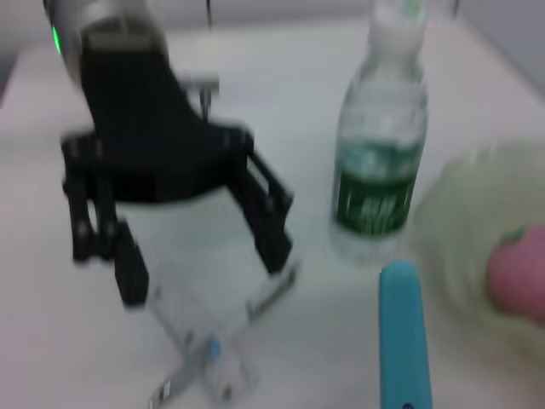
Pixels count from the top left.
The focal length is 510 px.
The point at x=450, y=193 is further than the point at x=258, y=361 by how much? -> 52 millimeters
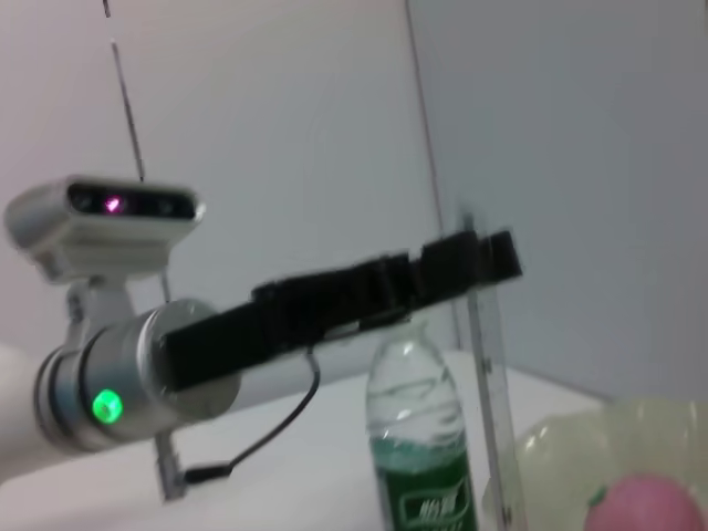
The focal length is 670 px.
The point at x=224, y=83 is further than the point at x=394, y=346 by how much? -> 388 millimeters
